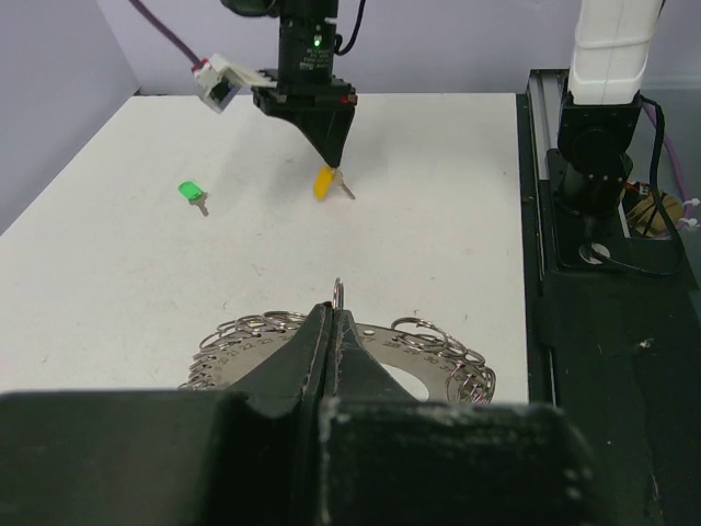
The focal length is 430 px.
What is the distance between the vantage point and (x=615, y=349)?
38.9 centimetres

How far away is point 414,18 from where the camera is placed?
65.8cm

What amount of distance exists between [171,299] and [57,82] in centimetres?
46.7

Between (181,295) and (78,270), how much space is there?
0.161m

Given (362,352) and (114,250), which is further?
(114,250)

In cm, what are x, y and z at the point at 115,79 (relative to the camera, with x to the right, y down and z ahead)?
(-43.7, -35.4, 80.1)

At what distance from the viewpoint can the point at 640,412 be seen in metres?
0.353

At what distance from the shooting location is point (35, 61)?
0.647 meters

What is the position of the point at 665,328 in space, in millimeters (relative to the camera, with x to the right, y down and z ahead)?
(295, 56, 395)

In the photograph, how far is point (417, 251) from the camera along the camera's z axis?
19.33 inches

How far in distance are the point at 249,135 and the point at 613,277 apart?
543 mm

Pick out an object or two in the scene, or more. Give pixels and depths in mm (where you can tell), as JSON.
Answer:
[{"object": "keyring", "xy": [438, 374]}, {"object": "table", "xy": [133, 275], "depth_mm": 524}, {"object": "green key", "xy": [192, 192], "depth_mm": 605}]

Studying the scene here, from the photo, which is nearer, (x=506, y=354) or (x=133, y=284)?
(x=506, y=354)

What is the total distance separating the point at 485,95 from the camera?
0.667 m

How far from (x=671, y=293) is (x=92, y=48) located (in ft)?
3.033

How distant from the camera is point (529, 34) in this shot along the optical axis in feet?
2.108

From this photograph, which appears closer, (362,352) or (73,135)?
(362,352)

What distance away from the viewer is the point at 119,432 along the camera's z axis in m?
0.032
